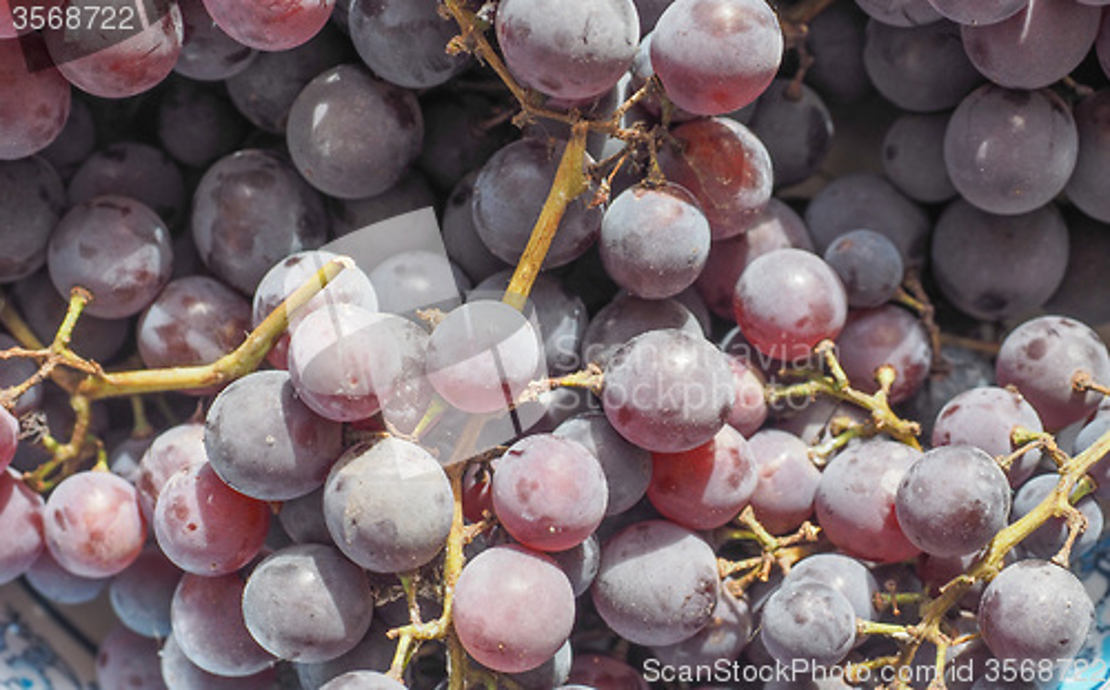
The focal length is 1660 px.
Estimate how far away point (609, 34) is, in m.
0.206
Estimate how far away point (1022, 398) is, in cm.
23.0
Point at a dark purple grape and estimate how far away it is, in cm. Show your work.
Location: (254, 216)
Endpoints: (205, 262), (298, 176)
Apparent size = √((298 - 205)² + (262 - 176)²) = 127 px
Physical size ≈ 1.8 cm
Distance = focal length × physical size / apparent size = 1660 × 1.8 / 127 = 23.5 cm
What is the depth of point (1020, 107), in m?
0.231
